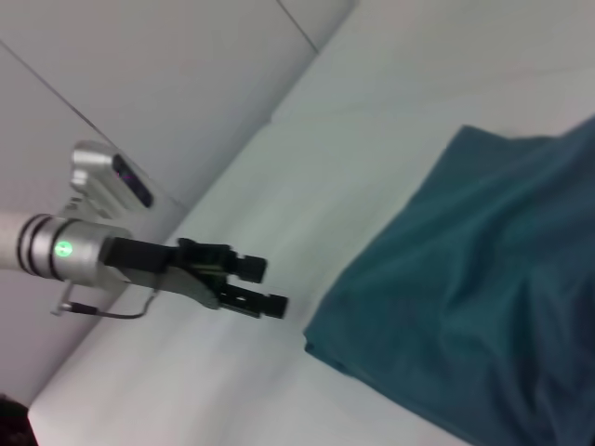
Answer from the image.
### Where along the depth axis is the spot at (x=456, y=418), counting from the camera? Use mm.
328 mm

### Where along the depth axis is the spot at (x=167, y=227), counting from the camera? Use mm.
991 mm

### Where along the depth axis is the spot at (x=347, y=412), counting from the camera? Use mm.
420 mm

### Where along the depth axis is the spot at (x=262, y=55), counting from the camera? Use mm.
1032 mm

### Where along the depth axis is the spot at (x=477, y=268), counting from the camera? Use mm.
404 mm

